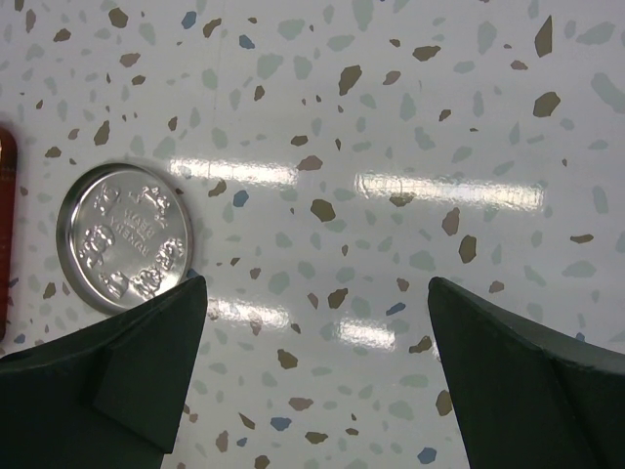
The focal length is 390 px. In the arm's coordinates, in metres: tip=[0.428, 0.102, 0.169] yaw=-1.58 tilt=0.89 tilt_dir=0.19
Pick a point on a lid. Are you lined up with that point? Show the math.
Lid: at (122, 237)
Going straight down, the gripper lands at: (366, 262)
Offset right in the picture ≈ -0.221 m
Offset up in the picture ≈ 0.017 m
Picture right, in the arm's axes = (cos(yaw), sin(yaw)) = (cos(-1.58), sin(-1.58)) = (-0.009, -1.000)
Picture up, in the arm's axes = (-sin(yaw), cos(yaw)) = (1.000, -0.009)
Move = offset right * picture right + offset up * picture up = -0.221 * (-0.009, -1.000) + 0.017 * (1.000, -0.009) = (0.019, 0.221) m
Goal = tip + move = (0.428, 0.102) + (0.019, 0.221) = (0.447, 0.323) m
Distance to move = sqrt(0.019^2 + 0.221^2) = 0.222 m
Lined up (within 0.02 m)? 0.222 >= 0.02, so no
